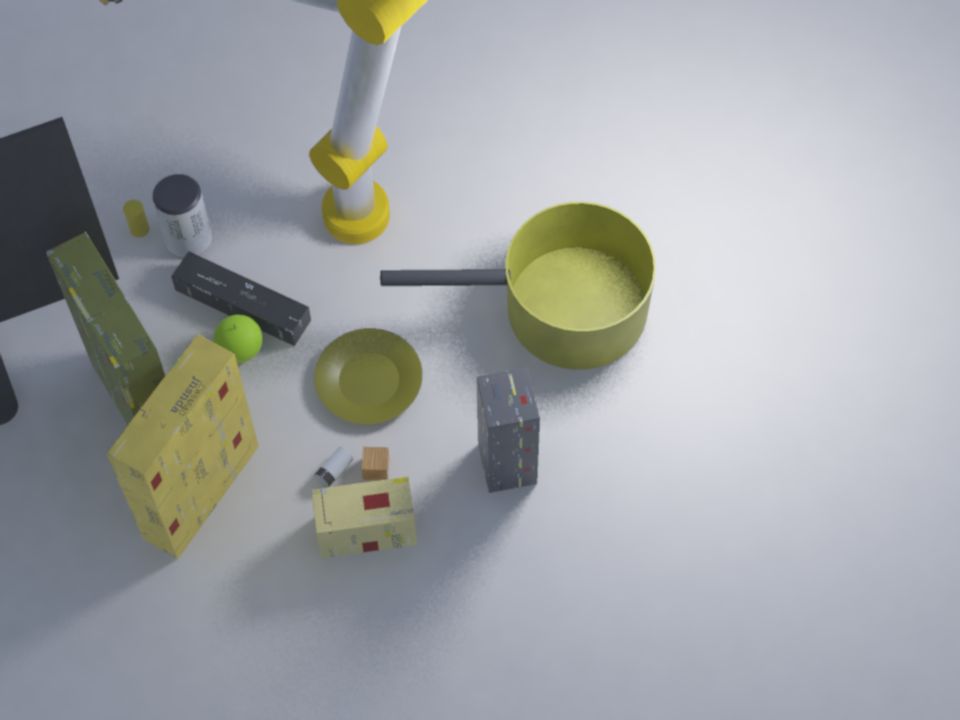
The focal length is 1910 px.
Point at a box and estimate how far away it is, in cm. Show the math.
Location: (241, 297)
Edges: (177, 268), (305, 328)
Size in pixels = √((305 - 177)² + (328 - 268)²) = 141 px
Physical size ≈ 19.9 cm
Depth = focal length · physical size / size in pixels = 1910 · 19.9 / 141 = 269.6 cm
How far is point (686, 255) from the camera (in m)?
2.667
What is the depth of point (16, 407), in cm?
255.6
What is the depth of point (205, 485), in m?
2.424
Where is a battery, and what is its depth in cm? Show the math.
Location: (334, 466)
Edges: (320, 482), (347, 451)
Size in pixels = √((347 - 320)² + (482 - 451)²) = 41 px
Physical size ≈ 5.4 cm
Depth = focal length · physical size / size in pixels = 1910 · 5.4 / 41 = 251.6 cm
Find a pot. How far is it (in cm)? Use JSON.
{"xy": [566, 283], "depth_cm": 264.3}
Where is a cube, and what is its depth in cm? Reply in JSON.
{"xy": [375, 463], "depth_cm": 248.6}
